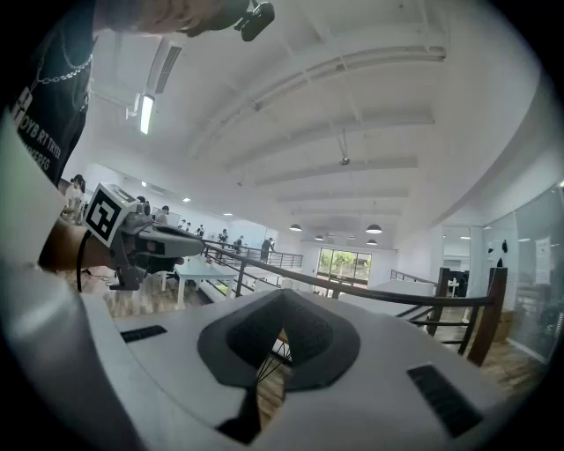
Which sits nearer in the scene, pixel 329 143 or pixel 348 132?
pixel 348 132

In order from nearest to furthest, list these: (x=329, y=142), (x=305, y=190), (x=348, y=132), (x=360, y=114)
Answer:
(x=360, y=114) → (x=348, y=132) → (x=329, y=142) → (x=305, y=190)

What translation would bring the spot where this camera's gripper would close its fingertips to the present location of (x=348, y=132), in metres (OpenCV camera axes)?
(1.363, -1.947, 2.165)

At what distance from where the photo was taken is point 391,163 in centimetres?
284.1

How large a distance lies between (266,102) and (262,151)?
67.50 inches

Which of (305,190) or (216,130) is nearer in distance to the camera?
(216,130)

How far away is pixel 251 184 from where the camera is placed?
5.848 meters

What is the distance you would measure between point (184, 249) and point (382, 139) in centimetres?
378.7

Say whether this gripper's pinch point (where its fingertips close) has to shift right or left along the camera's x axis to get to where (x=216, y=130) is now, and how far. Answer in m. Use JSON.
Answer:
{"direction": "left", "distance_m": 1.592}

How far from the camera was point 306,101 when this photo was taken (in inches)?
77.08

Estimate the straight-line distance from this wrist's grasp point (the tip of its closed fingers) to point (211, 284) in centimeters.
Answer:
323.9

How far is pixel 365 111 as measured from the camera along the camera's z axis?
1.810 meters

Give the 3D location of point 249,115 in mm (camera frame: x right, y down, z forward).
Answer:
(-654, -2125, 2146)

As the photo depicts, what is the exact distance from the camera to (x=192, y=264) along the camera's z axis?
1784 millimetres

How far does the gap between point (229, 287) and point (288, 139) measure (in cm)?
347.0

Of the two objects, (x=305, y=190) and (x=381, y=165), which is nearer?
(x=381, y=165)

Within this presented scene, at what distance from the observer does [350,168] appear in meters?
3.551

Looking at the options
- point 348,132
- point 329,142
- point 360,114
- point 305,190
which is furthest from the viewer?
point 305,190

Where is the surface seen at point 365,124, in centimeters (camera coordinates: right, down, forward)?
(160.1, -193.6, 198.3)

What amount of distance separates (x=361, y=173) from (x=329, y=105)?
248.4 cm

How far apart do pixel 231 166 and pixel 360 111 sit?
4.347 m

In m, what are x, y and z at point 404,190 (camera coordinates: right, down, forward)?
(4.379, -1.199, 3.750)

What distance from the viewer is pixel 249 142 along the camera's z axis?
3333mm

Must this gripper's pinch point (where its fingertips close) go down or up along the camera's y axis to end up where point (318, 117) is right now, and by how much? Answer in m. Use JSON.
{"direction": "up", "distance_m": 2.265}

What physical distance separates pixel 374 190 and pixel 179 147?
7.057 meters

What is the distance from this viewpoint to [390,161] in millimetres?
2848

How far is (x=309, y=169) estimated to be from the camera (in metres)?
4.265
